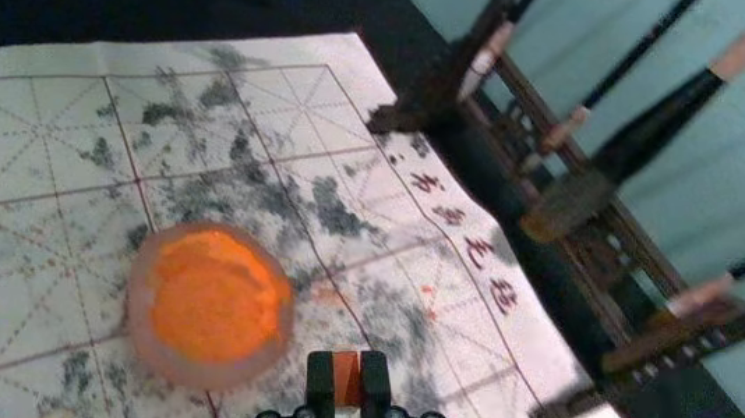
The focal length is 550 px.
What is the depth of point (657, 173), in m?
0.427
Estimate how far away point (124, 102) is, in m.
0.397
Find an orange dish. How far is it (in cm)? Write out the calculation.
Location: (209, 298)
Edge pixels: (210, 225), (210, 388)
Apparent size = 388 − 225 = 163 px
True size ≈ 9.7 cm
Distance = focal length × true size / apparent size = 550 × 9.7 / 163 = 32.7 cm
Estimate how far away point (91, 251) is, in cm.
32.0
